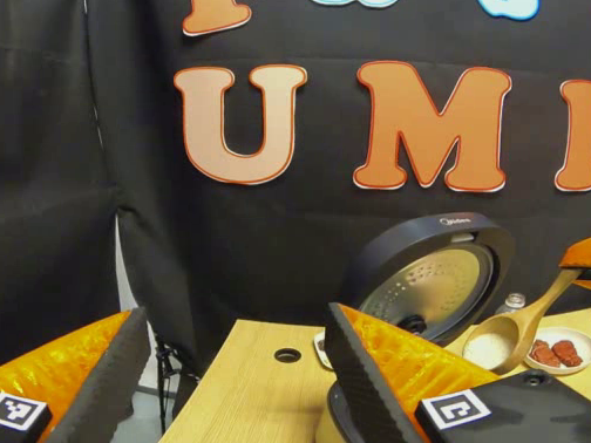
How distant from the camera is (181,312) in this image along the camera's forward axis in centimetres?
112.9

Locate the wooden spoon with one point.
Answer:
(514, 331)

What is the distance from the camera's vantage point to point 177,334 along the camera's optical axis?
1.137 metres

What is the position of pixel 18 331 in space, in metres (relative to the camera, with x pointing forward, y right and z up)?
(0.589, -0.544, -0.290)

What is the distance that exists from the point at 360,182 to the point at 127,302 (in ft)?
2.642

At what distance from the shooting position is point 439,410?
0.080 meters

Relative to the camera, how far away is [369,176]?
0.825m

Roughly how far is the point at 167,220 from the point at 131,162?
0.217m

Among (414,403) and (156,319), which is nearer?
(414,403)

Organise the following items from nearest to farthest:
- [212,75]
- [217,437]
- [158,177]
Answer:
1. [217,437]
2. [212,75]
3. [158,177]

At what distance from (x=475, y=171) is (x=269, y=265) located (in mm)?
563

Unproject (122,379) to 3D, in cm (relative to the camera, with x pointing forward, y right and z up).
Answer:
(11.5, -5.8, -6.8)

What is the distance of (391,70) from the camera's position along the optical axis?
29.42 inches

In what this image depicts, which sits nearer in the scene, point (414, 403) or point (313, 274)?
point (414, 403)

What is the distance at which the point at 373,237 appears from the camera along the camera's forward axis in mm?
873

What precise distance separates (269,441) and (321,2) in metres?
1.012

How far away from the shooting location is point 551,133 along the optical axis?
29.01 inches

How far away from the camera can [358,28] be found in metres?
0.735
